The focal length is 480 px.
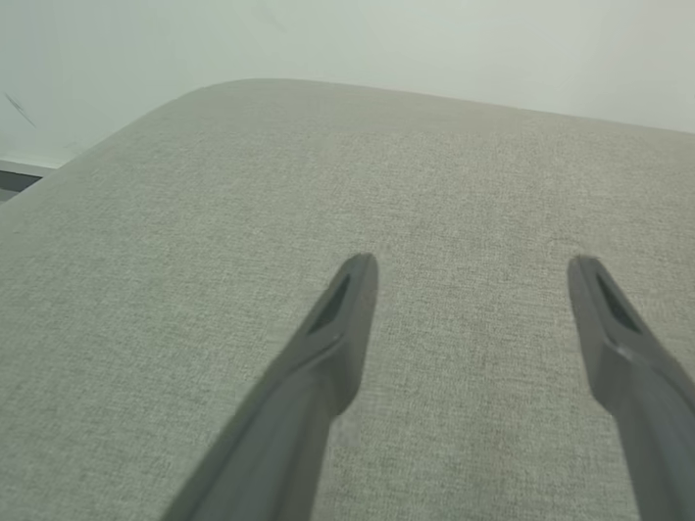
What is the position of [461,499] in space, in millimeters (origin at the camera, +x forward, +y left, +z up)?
(170, -41, -89)

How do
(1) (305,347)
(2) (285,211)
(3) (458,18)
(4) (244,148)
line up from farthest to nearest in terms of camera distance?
1. (3) (458,18)
2. (4) (244,148)
3. (2) (285,211)
4. (1) (305,347)

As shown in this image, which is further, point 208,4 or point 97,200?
point 208,4

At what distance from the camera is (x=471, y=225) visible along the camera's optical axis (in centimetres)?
27.2

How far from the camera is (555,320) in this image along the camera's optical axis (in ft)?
0.703

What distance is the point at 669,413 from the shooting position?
6.0 centimetres

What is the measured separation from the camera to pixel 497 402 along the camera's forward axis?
192 mm

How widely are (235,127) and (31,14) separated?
569 millimetres

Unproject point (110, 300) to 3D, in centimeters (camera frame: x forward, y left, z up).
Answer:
(26.1, 11.3, -1.9)

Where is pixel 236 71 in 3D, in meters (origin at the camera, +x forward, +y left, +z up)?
(0.719, 0.153, 0.272)

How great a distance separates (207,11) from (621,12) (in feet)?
1.775

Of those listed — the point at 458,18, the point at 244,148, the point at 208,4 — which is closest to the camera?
the point at 244,148

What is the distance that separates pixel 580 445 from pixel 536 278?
89 mm

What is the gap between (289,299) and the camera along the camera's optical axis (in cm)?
24.6

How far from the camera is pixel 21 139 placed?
3.020ft

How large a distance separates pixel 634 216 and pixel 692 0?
41.6cm

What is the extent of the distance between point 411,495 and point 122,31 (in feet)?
2.552

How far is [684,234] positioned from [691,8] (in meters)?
0.419

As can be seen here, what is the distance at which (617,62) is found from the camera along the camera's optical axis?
54.0 cm

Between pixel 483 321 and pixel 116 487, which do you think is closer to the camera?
pixel 116 487

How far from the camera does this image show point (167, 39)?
72.5 centimetres

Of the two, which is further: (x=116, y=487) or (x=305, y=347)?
(x=116, y=487)

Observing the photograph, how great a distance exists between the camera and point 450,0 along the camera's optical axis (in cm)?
57.0
